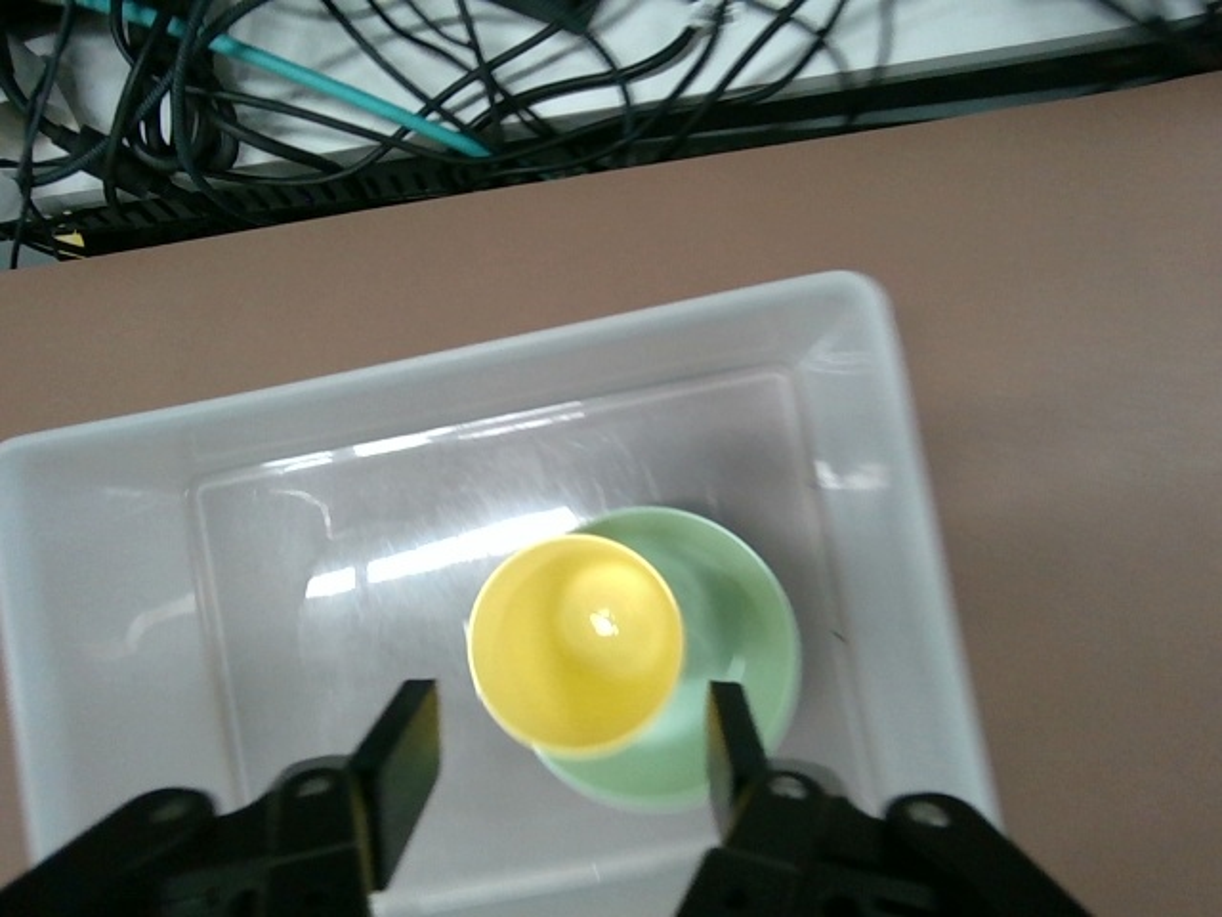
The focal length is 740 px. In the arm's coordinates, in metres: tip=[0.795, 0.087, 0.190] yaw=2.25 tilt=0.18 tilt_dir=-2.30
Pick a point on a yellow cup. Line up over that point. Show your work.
Yellow cup: pixel (575, 640)
Where the gripper would land: (605, 648)
Gap right in the image ≈ -0.013 m
Gap up in the image ≈ 0.003 m
Image right, in the arm's axes = (cos(yaw), sin(yaw)) = (cos(2.25), sin(2.25)) = (-0.628, 0.778)
Image up, in the arm's axes = (-sin(yaw), cos(yaw)) = (-0.778, -0.628)
Move = gap right · image right + gap up · image up = -0.013 · (-0.628, 0.778) + 0.003 · (-0.778, -0.628) = (0.006, -0.012) m
Target = tip + move = (0.795, 0.087) + (0.006, -0.012) = (0.801, 0.075) m
Length of the move = √(0.006² + (-0.012)²) = 0.013 m
Lined up before the move (within 0.02 m)? 0.013 < 0.02, so yes
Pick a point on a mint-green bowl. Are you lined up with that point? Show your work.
Mint-green bowl: pixel (736, 661)
Where the gripper would land: (605, 648)
Gap right in the image ≈ 0.057 m
Gap up in the image ≈ -0.012 m
Image right, in the arm's axes = (cos(yaw), sin(yaw)) = (cos(2.25), sin(2.25)) = (-0.628, 0.778)
Image up, in the arm's axes = (-sin(yaw), cos(yaw)) = (-0.778, -0.628)
Move = gap right · image right + gap up · image up = 0.057 · (-0.628, 0.778) + (-0.012) · (-0.778, -0.628) = (-0.026, 0.052) m
Target = tip + move = (0.795, 0.087) + (-0.026, 0.052) = (0.769, 0.139) m
Length of the move = √((-0.026)² + 0.052²) = 0.058 m
Lined up (within 0.02 m)? 0.058 ≥ 0.02, so no
